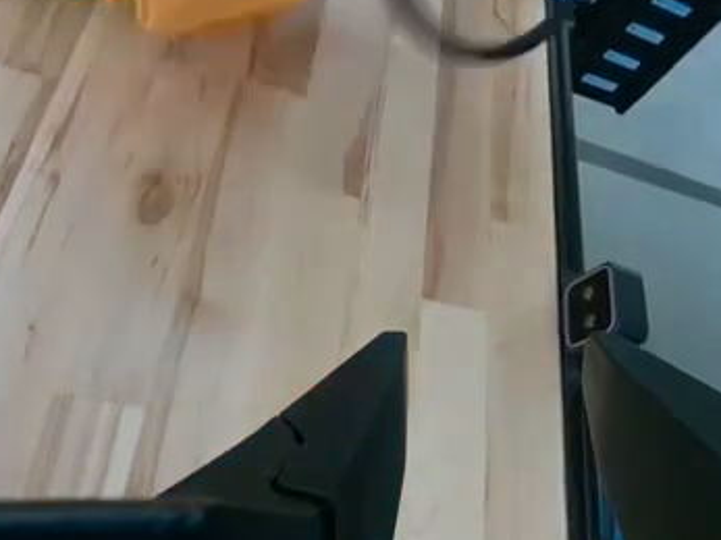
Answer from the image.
Prompt: How far is the spot at (296, 428) from where the picture was taken? (Unit: cm) Roughly is fine.
Response: about 7 cm

Prompt: How far are the spot at (707, 42) and the spot at (333, 9) from each other? (Unit: cm) Roughly is fine.
Response: about 212 cm

Prompt: What's the z-distance of the spot at (50, 252) from the camera? (Unit: cm) Roughly is fine.
Response: about 35 cm

Prompt: Depth estimate for the spot at (333, 9), please. (Unit: cm) Roughly is fine.
Response: about 48 cm

Prompt: From the camera's point of view, which is nearer: the spot at (7, 538) or the spot at (707, 42)?
Response: the spot at (7, 538)

